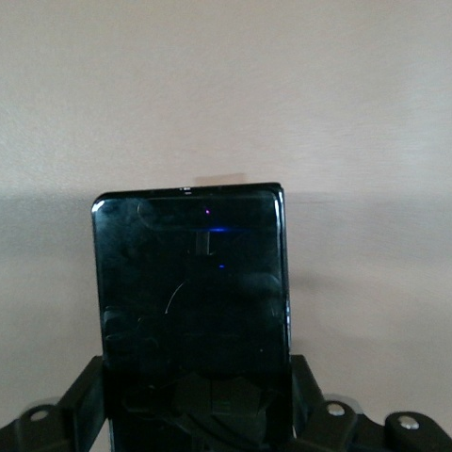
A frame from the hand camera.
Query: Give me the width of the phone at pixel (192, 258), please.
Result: Approximately 6.9 centimeters.
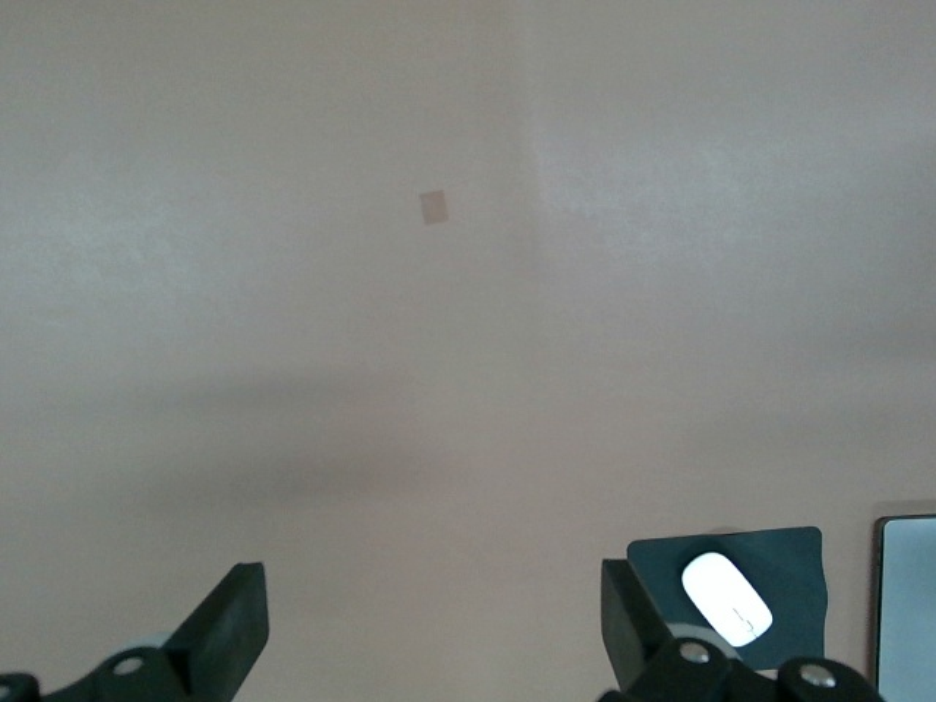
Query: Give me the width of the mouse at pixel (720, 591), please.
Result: Approximately 5.9 centimeters.
